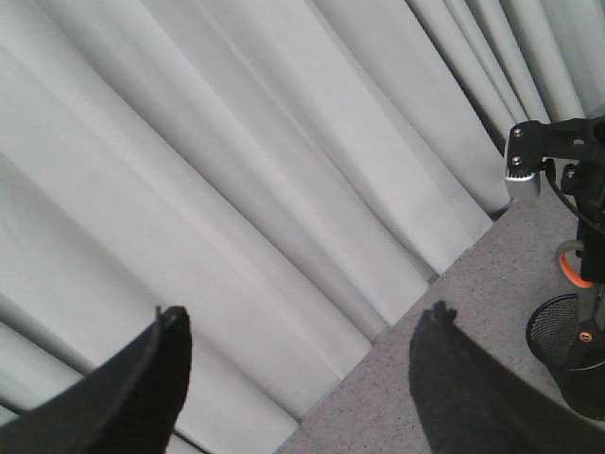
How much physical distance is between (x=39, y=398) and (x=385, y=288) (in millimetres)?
468

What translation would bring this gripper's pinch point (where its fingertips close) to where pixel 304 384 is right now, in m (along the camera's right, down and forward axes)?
(0.003, 0.234, 0.594)

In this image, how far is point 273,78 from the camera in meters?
0.597

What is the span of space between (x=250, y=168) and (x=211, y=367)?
0.887ft

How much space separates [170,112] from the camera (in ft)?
1.838

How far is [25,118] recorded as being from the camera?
0.496 m

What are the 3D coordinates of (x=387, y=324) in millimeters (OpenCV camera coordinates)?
(132, 184, 737)

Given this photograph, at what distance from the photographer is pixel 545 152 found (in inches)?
14.36

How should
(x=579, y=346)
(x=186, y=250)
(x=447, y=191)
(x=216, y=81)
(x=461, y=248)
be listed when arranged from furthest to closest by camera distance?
(x=461, y=248) > (x=447, y=191) > (x=186, y=250) > (x=216, y=81) > (x=579, y=346)

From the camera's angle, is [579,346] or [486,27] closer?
[579,346]

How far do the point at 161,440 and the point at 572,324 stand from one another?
1.693 feet

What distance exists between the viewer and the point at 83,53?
0.509 metres

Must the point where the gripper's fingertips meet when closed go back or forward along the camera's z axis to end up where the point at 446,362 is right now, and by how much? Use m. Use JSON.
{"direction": "back", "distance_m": 0.024}

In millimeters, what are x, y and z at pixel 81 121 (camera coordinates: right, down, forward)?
(-238, -93, 506)

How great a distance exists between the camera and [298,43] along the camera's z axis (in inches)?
22.52

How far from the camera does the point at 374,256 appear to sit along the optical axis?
0.684 metres

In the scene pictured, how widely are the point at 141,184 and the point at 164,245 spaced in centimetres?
8.6

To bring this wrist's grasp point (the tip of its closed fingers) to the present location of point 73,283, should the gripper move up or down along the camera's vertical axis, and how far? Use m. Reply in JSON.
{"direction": "down", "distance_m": 0.054}

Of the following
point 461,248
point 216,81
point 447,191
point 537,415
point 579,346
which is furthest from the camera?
point 461,248

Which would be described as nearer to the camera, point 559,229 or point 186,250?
point 186,250

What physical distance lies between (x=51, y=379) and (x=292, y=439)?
1.109ft

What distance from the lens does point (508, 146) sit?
381mm

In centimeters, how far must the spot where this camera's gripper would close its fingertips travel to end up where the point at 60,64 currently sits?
47.4

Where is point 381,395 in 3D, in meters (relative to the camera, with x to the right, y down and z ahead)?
(0.108, 0.259, 0.648)

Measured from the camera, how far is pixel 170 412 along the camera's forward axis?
0.324ft

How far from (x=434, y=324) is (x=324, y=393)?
0.662 m

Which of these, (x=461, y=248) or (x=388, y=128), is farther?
(x=461, y=248)
